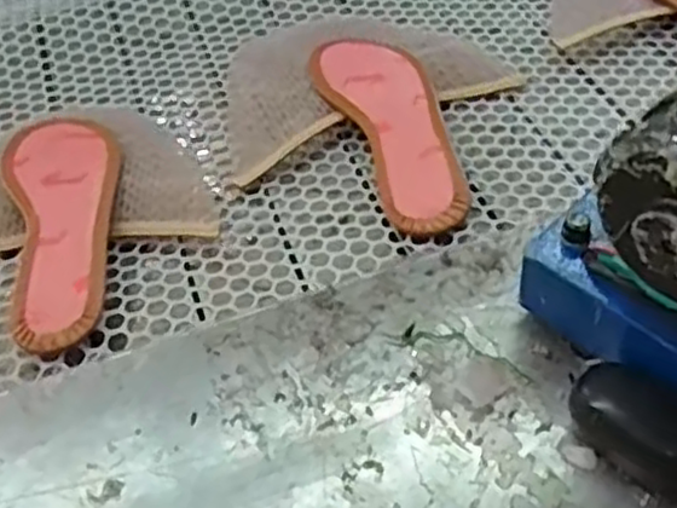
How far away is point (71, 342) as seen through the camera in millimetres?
482

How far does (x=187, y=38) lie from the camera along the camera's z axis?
2.317ft

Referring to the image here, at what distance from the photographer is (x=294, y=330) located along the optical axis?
45.2cm

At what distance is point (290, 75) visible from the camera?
63.2cm

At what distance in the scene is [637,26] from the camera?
25.29 inches

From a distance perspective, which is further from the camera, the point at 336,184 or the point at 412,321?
the point at 336,184

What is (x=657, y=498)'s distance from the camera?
37.2 cm

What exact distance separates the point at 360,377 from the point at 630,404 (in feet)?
0.438

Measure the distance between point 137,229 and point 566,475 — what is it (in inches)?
12.30

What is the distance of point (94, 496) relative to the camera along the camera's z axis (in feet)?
1.328

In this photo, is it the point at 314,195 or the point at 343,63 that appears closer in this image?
the point at 314,195

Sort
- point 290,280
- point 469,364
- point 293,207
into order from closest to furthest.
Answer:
point 469,364, point 290,280, point 293,207

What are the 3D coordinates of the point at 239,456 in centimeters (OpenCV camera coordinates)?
(-4.8, 9.9, 40.8)

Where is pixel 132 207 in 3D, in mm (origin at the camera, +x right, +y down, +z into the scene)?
(-137, -31, 558)

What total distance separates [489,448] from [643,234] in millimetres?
133

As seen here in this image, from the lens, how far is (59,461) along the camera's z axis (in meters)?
0.416

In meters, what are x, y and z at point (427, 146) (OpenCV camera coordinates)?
(0.059, -0.071, 0.551)

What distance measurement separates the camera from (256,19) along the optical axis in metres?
0.709

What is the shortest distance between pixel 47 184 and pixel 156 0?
9.43 inches

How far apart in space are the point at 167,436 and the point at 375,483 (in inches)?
4.27

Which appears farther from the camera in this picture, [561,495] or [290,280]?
[290,280]

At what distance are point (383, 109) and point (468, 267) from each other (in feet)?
0.537

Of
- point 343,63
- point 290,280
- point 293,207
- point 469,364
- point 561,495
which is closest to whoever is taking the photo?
point 561,495
